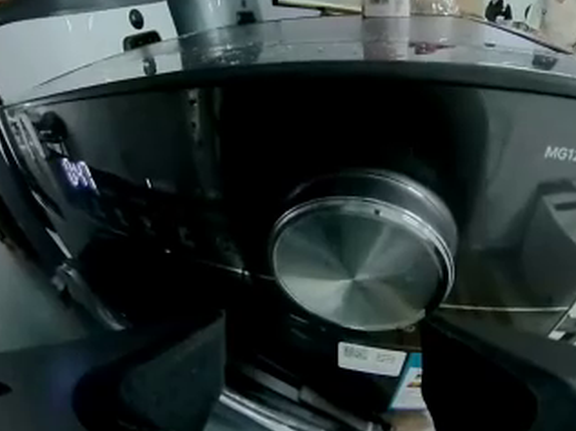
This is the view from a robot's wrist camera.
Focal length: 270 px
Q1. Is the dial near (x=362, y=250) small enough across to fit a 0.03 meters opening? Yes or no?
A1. No.

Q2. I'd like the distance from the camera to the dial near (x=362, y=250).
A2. 8.1 centimeters.

